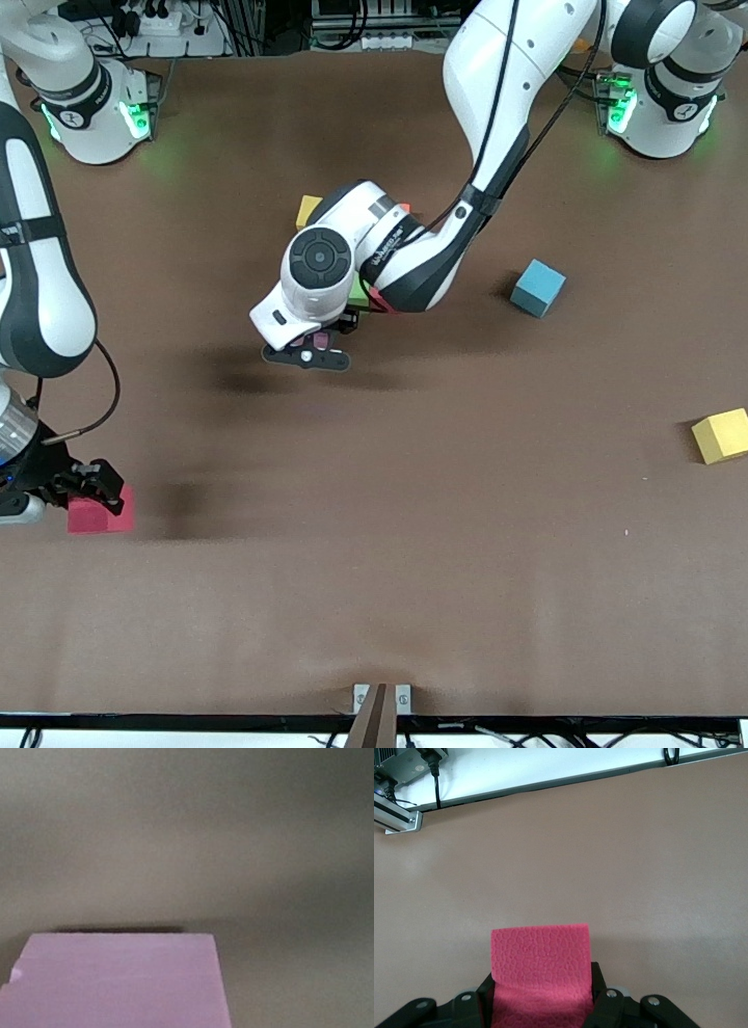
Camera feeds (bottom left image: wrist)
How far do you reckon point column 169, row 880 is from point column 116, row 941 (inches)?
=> about 1.2 in
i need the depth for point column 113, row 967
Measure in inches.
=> about 5.8 in
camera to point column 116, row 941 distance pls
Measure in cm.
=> about 16.4 cm
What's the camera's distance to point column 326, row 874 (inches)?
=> about 7.6 in
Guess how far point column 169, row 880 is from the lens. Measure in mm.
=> about 180 mm
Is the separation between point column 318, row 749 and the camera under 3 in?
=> no
